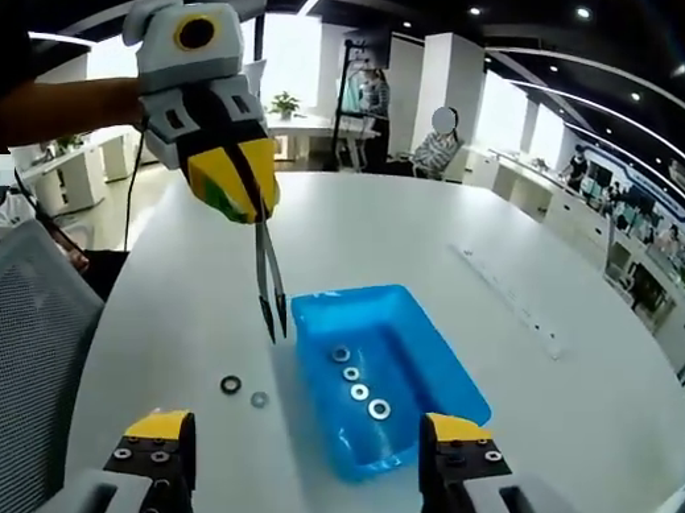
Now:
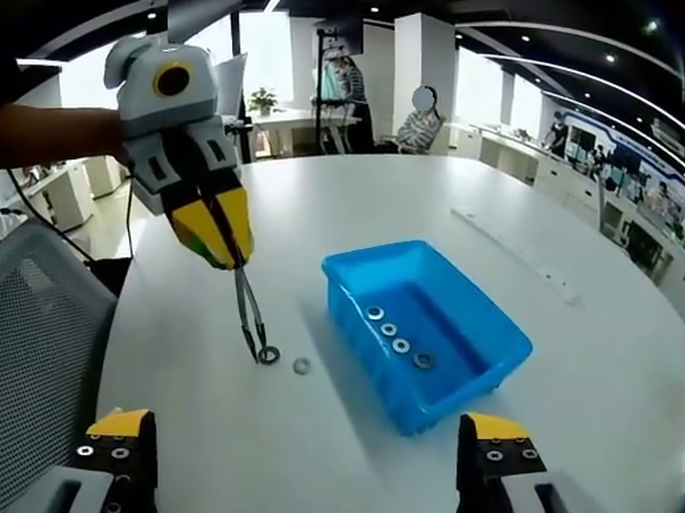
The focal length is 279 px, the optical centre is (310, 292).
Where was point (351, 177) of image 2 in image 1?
[353, 199]
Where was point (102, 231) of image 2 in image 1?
[110, 216]
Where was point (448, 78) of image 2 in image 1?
[472, 101]
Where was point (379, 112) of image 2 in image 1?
[399, 128]
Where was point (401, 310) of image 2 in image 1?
[370, 353]
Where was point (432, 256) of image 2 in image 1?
[408, 302]
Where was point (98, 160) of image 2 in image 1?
[115, 141]
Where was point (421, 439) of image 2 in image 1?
[359, 487]
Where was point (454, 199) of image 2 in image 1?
[455, 233]
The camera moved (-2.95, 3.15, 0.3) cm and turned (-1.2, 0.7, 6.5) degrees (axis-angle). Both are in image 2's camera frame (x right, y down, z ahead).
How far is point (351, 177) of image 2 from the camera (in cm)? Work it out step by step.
Match in image 1: (353, 199)
Lens distortion: too large to triangulate
Estimated depth ≈ 61.2 cm
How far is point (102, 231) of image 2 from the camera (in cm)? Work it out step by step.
Match in image 1: (110, 216)
Lens distortion: too large to triangulate
Estimated depth ≈ 215.6 cm
